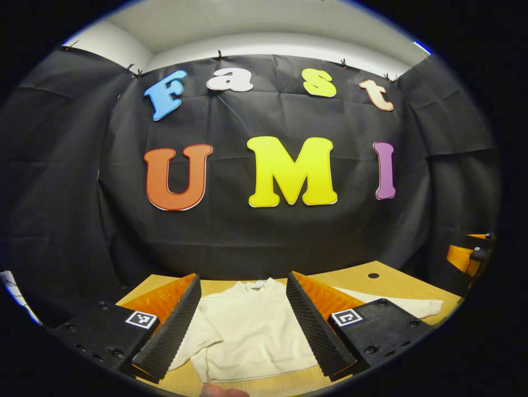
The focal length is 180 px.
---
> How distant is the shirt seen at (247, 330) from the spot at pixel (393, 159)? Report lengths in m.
About 0.966 m
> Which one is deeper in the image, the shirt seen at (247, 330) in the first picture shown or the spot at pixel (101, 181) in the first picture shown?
The spot at pixel (101, 181) in the first picture shown
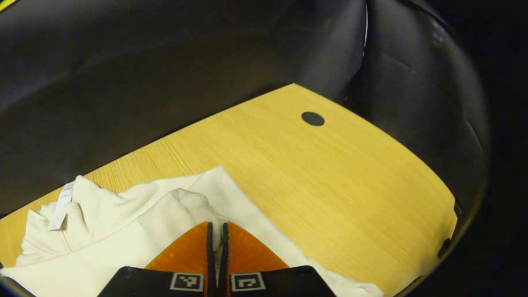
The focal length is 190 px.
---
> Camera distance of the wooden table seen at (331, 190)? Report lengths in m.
About 0.254 m
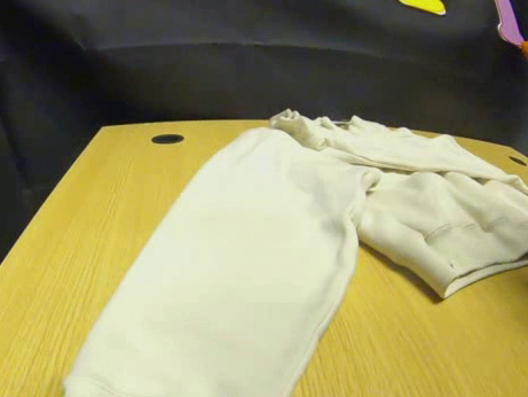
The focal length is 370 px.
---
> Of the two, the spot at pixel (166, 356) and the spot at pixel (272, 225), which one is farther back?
The spot at pixel (272, 225)
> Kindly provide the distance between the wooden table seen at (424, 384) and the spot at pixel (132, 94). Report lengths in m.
About 0.724 m
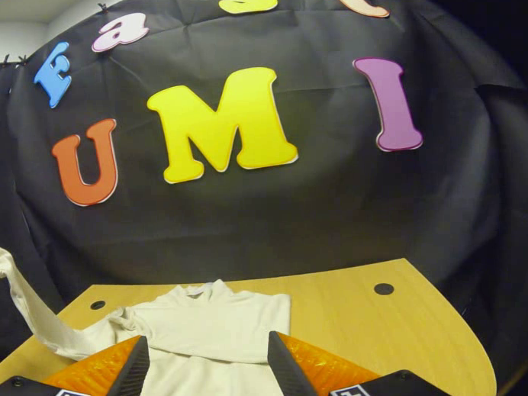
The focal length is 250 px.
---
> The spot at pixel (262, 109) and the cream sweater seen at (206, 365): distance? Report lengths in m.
About 0.655 m
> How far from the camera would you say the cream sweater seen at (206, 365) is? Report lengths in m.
About 0.335 m
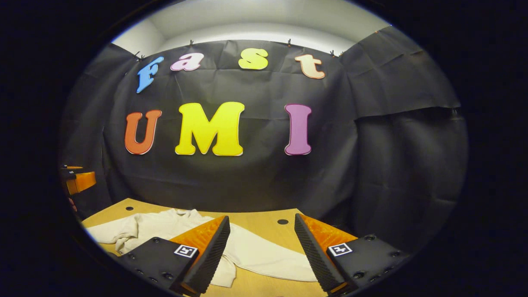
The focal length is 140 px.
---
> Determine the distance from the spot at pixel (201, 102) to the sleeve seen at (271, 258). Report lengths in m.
About 0.837 m
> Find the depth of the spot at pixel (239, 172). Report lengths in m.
About 0.665 m
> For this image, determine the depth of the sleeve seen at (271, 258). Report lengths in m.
About 0.295 m
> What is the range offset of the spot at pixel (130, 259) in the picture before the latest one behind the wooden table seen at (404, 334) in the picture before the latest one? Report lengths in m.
About 0.334 m
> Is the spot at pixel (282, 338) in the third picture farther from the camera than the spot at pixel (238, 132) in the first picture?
No
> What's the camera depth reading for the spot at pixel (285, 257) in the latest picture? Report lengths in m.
About 0.301 m
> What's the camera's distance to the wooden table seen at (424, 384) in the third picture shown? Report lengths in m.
About 0.171 m
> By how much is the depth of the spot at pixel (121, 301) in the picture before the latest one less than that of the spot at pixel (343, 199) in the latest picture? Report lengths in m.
0.104 m
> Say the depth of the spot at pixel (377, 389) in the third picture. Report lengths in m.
About 0.166 m
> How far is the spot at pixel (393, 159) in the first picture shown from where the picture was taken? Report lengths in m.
About 0.682 m
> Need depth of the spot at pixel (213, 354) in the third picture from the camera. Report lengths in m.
About 0.176 m
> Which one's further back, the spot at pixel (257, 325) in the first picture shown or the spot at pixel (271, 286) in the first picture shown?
The spot at pixel (271, 286) in the first picture shown
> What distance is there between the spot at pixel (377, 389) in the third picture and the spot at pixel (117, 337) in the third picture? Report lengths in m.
About 0.149 m
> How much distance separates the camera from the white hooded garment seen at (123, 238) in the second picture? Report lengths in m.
About 0.127 m
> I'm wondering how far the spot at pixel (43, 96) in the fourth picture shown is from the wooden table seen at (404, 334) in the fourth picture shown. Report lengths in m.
About 1.370 m
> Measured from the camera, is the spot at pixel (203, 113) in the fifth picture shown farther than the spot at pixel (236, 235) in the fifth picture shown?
Yes
